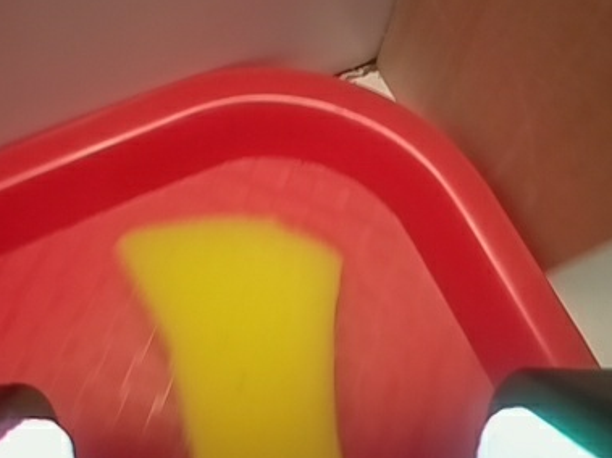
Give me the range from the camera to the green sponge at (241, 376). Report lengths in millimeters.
121
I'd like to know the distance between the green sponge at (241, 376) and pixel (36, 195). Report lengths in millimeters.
65
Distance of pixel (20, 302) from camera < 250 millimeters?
yes
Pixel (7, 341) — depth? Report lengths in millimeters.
117
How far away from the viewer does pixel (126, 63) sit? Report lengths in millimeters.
122
